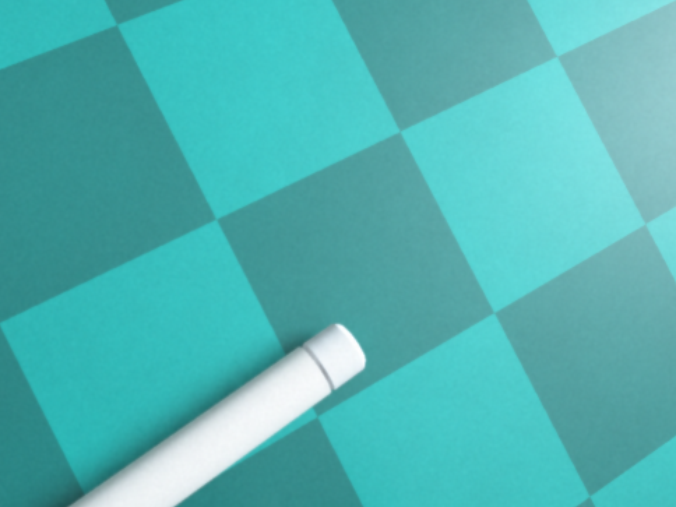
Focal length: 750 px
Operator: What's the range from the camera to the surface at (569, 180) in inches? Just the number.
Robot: 7.0
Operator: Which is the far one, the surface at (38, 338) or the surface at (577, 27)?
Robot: surface at (577, 27)
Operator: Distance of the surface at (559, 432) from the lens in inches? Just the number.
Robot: 6.7
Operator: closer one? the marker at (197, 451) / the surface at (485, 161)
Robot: marker at (197, 451)
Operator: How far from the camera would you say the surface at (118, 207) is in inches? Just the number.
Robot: 6.0
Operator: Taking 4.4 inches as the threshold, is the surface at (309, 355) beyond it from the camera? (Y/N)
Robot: Y
